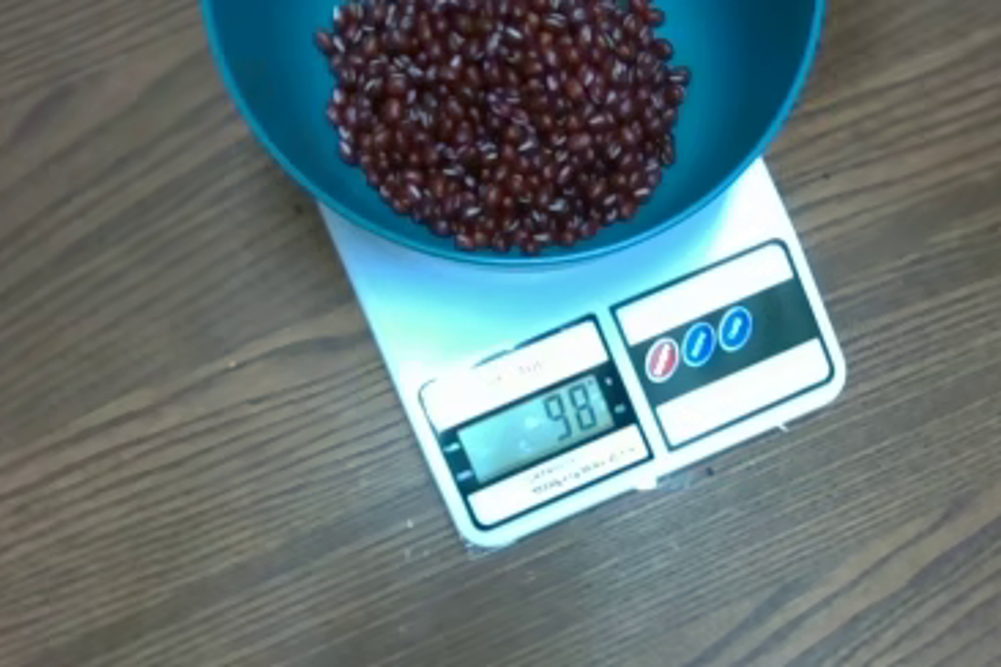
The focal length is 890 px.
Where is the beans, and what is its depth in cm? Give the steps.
Position in the image: (496, 105)
Opposite edges: (329, 112), (679, 112)
Size in the image = 679 − 329 = 350 px
Real size ≈ 11.4 cm
Depth = focal length × real size / size in the image = 890 × 11.4 / 350 = 29.0 cm
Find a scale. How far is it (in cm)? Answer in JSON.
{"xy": [630, 392], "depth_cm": 31.7}
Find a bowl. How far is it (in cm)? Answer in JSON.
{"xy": [778, 34], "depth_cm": 26.3}
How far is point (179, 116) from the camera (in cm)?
33.1
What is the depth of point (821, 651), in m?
0.334
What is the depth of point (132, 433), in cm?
32.4
